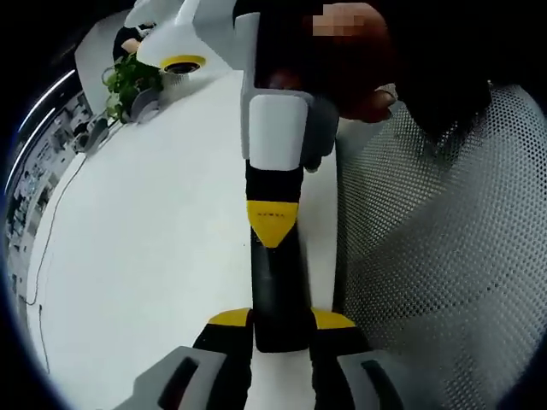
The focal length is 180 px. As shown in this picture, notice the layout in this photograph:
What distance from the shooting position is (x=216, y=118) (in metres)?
0.272

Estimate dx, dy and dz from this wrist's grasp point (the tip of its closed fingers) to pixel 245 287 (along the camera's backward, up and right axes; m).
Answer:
(-0.009, -0.003, -0.026)

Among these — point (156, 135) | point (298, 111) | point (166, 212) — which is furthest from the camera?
point (156, 135)

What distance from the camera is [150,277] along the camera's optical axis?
0.134 metres

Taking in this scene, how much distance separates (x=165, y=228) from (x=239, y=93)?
35.0cm

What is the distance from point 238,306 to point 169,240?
0.312 feet

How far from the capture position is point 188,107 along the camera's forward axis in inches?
12.77

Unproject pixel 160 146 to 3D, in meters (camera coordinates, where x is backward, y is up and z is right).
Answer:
(-0.243, 0.128, -0.213)

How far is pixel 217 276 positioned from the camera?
0.138 meters

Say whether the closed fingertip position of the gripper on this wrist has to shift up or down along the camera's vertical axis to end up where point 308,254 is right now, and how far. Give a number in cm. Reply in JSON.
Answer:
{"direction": "up", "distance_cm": 2.2}

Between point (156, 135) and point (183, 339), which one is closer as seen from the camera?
point (183, 339)

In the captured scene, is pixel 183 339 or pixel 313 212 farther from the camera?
pixel 313 212

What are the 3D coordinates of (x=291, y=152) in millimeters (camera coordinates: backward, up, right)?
(-67, 26, 3)

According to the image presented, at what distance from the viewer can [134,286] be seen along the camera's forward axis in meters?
0.128

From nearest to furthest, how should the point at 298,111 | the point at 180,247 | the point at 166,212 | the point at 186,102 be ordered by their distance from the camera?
the point at 298,111
the point at 180,247
the point at 166,212
the point at 186,102

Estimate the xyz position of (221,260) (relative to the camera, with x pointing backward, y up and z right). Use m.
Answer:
(-0.145, -0.034, -0.051)

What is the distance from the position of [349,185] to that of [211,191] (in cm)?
14.8

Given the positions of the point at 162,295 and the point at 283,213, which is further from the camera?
the point at 162,295

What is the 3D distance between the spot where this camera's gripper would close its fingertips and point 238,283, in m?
0.035

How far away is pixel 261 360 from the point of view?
0.104 m

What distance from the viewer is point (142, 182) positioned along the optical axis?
200 mm

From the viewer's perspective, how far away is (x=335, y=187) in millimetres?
181

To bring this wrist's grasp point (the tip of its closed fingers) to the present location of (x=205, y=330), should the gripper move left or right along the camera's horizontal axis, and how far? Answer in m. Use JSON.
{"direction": "left", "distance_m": 0.037}

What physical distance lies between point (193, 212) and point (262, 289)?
10.8 cm

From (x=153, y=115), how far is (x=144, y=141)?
0.161 m

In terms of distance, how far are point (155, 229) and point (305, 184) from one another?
0.169 meters

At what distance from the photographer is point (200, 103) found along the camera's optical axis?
1.068ft
